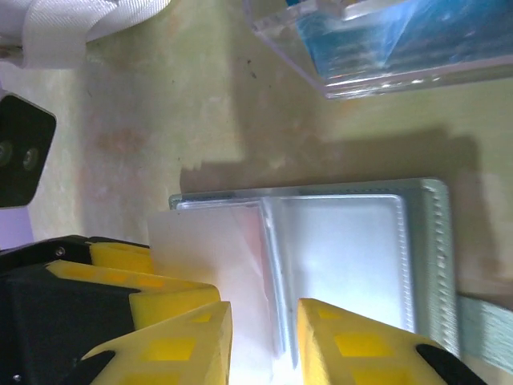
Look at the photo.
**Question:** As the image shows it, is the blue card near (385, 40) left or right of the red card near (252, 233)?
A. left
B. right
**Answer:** B

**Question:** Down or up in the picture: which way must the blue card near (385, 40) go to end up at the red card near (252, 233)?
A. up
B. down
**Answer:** B

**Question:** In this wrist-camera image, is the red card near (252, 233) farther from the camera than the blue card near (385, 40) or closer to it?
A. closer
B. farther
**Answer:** B

